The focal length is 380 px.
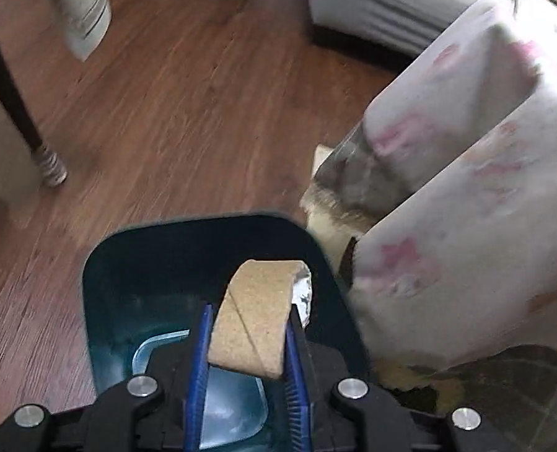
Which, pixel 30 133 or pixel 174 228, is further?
pixel 30 133

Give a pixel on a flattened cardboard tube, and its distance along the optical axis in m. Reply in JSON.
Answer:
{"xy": [255, 313], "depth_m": 0.112}

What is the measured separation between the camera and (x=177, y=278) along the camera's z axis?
1.378 feet

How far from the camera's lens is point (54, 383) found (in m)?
0.45

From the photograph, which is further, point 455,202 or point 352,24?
point 352,24

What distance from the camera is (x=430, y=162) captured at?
1.037 feet

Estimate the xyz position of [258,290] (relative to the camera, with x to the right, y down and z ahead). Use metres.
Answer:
(-0.006, 0.020, 0.120)

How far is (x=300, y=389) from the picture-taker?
0.08 m

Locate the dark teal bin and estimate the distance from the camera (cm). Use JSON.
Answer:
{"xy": [150, 267], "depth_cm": 37.5}

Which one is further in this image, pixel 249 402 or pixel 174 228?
pixel 249 402

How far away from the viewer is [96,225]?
61.1 centimetres

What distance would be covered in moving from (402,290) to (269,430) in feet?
1.11

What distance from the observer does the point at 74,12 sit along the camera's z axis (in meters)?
0.37

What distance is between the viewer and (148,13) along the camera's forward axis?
1056 millimetres

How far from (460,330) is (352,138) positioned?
0.791ft

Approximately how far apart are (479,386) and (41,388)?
0.56m

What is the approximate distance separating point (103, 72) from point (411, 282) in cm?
89.3

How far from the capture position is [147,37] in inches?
38.25

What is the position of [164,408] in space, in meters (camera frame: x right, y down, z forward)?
(-0.024, 0.040, 0.074)
